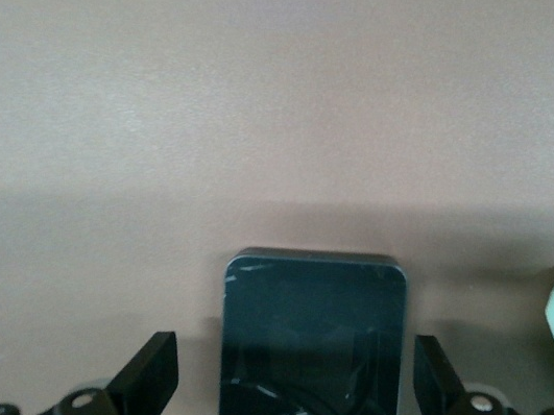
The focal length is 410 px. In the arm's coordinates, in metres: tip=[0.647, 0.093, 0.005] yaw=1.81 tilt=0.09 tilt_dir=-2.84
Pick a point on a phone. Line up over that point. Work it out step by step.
Phone: at (313, 347)
Going straight down, the gripper lands at: (299, 344)
Gap right in the picture ≈ 0.006 m
Gap up in the picture ≈ 0.000 m
Picture right, in the arm's axes = (cos(yaw), sin(yaw)) = (cos(1.81), sin(1.81)) = (-0.237, 0.972)
Picture up, in the arm's axes = (-sin(yaw), cos(yaw)) = (-0.972, -0.237)
Move = gap right * picture right + gap up * picture up = 0.006 * (-0.237, 0.972) + 0.000 * (-0.972, -0.237) = (-0.001, 0.006) m
Goal = tip + move = (0.647, 0.093) + (-0.001, 0.006) = (0.646, 0.099) m
Length of the move = sqrt((-0.001)^2 + 0.006^2) = 0.006 m
Lined up to begin with (within 0.02 m)? 0.006 < 0.02, so yes
